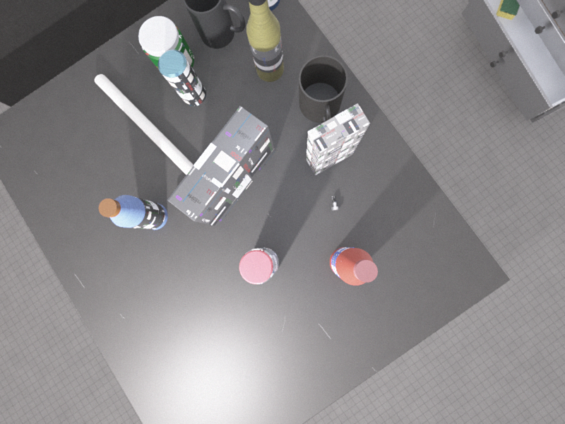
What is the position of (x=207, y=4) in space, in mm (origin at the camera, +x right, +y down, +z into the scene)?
(-157, -437, 706)

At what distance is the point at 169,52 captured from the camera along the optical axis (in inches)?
23.72

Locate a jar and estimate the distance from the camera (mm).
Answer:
(258, 265), 561 mm

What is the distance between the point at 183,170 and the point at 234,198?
0.414 ft

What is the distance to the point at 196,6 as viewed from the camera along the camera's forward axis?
69.1cm

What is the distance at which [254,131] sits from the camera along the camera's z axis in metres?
0.555

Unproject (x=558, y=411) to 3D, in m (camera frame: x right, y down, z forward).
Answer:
(1.164, 0.840, 1.409)

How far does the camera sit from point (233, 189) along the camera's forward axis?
2.050ft

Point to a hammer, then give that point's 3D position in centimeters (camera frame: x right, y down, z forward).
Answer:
[143, 123], at (-29.3, -18.7, 70.7)

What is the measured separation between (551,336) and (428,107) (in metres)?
1.135

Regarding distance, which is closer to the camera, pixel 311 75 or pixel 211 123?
pixel 311 75

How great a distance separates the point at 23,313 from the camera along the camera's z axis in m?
1.575

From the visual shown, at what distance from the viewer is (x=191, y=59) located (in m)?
0.720

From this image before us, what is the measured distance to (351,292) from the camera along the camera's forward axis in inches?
26.60

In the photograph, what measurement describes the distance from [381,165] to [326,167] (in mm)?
118

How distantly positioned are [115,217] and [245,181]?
240 mm

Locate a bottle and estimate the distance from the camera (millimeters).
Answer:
(134, 212), 580 millimeters

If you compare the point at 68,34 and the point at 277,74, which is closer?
the point at 277,74

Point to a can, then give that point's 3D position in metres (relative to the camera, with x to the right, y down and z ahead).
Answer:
(181, 77), at (-0.184, -0.246, 0.611)

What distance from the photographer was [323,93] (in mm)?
714

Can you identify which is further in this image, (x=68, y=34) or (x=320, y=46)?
(x=68, y=34)
